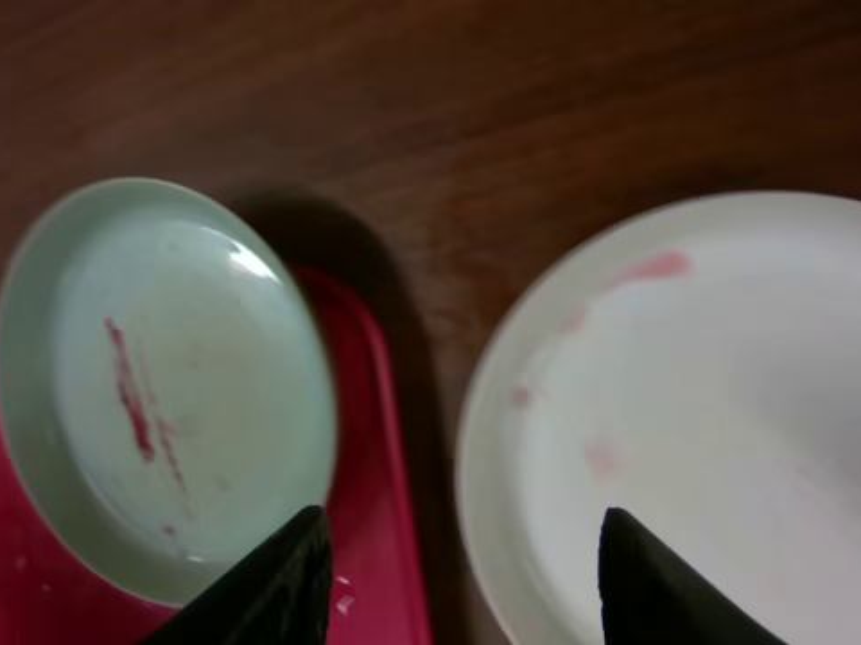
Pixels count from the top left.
How far ahead, along the approach direction, is the white round plate at pixel (x=759, y=378) from the gripper fingers?
(A) 0.288 meters
(B) 0.094 meters
(C) 0.164 meters
Answer:
(B) 0.094 meters
what sideways move puts the gripper in line with the white round plate at pixel (x=759, y=378)?
(A) right by 0.096 meters
(B) left by 0.096 meters
Answer:
(A) right by 0.096 meters
